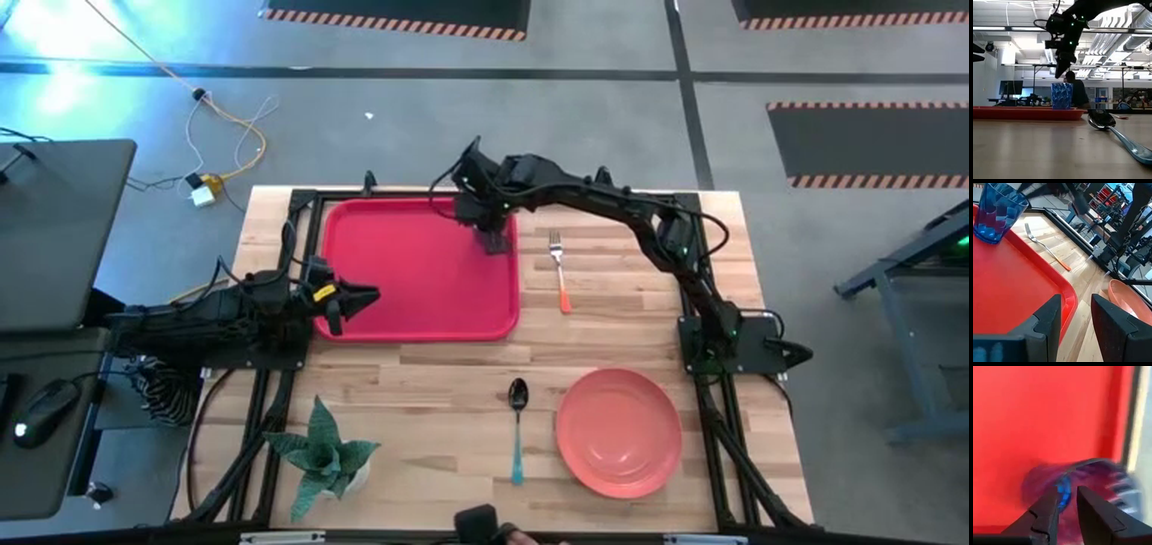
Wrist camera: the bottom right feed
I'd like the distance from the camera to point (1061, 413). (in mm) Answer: about 251 millimetres
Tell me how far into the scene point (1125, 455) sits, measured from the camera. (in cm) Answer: about 28.6 centimetres
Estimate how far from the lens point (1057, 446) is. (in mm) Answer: about 250 millimetres
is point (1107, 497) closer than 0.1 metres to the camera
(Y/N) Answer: N
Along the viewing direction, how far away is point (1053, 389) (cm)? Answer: about 24.7 centimetres
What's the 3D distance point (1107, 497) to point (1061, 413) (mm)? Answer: about 132 millimetres
